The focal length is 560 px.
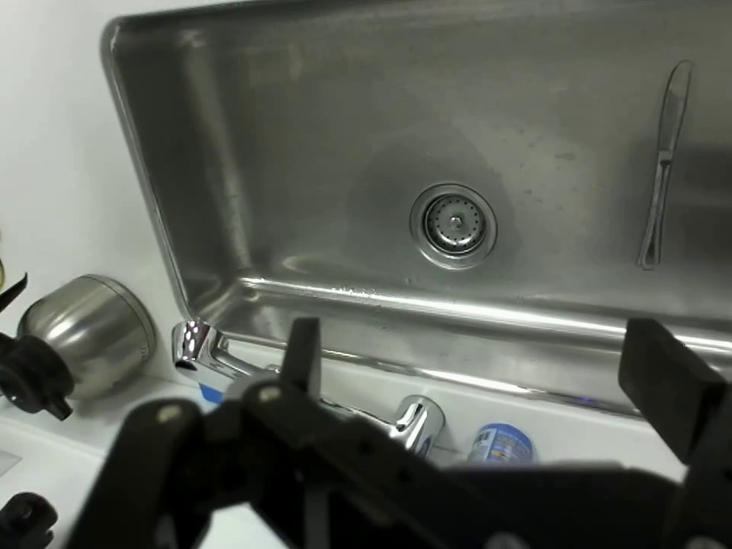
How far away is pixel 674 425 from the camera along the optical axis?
0.13 meters

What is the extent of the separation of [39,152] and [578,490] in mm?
877

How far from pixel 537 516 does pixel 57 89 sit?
80.6 centimetres

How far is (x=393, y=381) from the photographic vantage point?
679mm

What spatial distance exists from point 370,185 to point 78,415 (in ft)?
1.84

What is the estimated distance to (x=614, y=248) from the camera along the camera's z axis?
648 mm

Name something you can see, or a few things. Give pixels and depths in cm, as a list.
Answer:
- steel sink (329, 152): 74.6 cm
- steel jug (88, 332): 78.1 cm
- knife (666, 159): 58.0 cm

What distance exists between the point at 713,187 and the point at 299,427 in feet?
2.00

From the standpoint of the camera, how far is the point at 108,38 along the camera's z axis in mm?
644

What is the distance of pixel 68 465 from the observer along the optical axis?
30.59 inches

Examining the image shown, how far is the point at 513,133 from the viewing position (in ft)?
2.08

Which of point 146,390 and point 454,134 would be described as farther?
point 146,390

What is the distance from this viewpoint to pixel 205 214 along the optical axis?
0.85 m

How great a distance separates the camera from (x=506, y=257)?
2.333 ft

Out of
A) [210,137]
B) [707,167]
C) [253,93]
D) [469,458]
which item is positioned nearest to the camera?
[707,167]

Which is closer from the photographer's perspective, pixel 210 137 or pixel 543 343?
pixel 543 343

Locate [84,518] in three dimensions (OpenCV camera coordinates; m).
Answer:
(-0.041, 0.036, 0.082)

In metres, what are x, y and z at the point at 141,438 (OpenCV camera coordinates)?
(-0.040, 0.029, 0.099)
